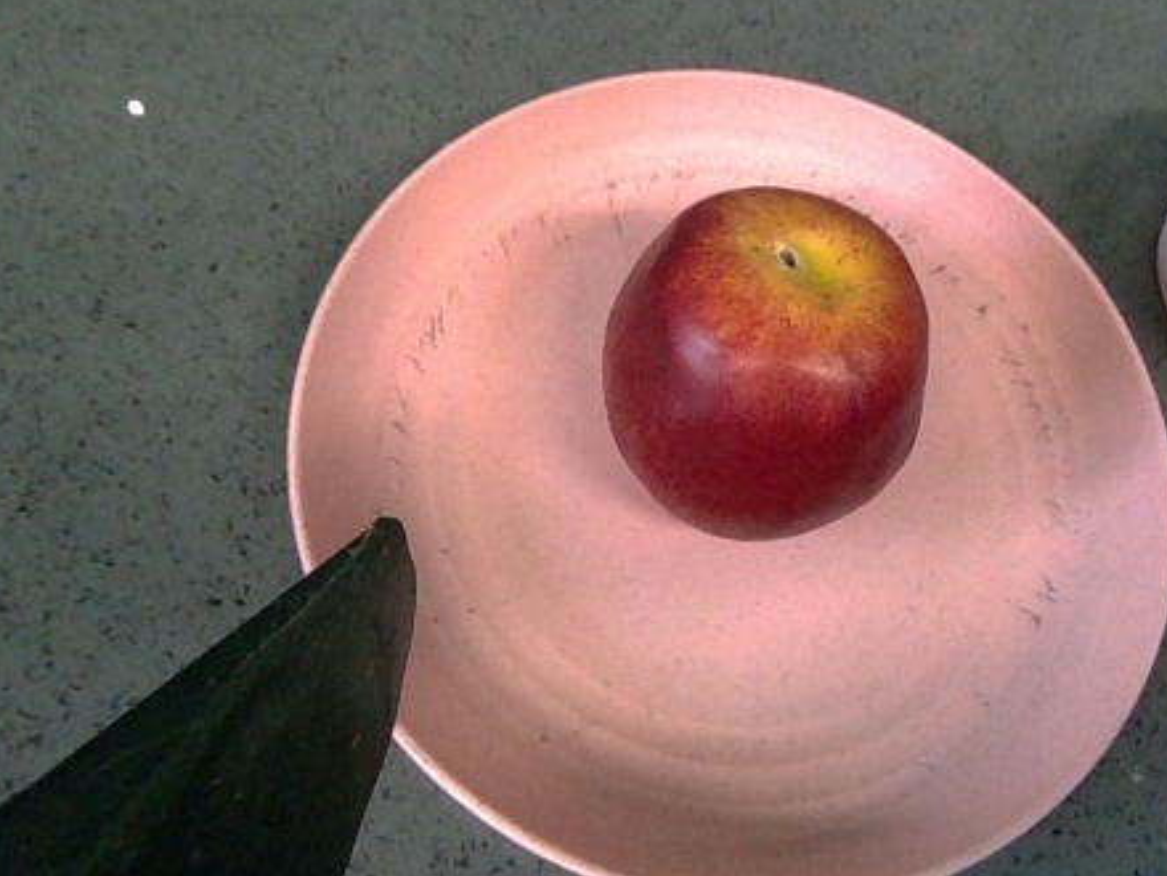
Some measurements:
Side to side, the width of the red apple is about 0.07 metres.
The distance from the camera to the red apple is 0.22 metres.
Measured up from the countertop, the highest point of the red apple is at 0.07 metres.
